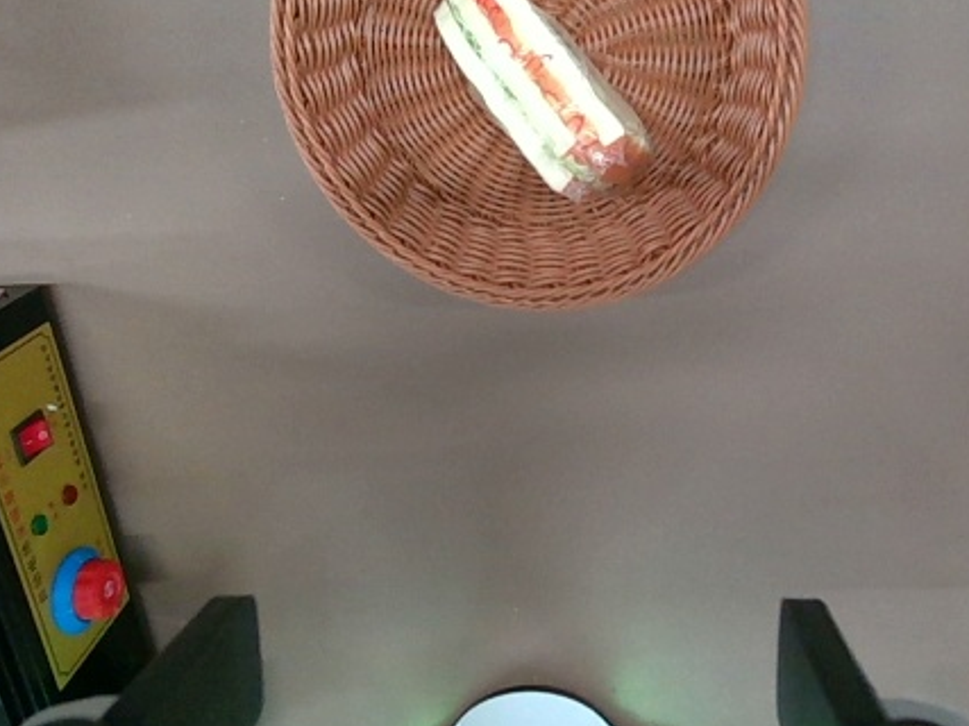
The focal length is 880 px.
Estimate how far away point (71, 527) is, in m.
0.601
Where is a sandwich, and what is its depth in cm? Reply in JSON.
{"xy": [538, 80], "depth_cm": 44.4}
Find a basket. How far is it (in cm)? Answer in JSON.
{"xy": [371, 114], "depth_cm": 53.2}
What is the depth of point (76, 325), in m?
0.603
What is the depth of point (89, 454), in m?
0.641
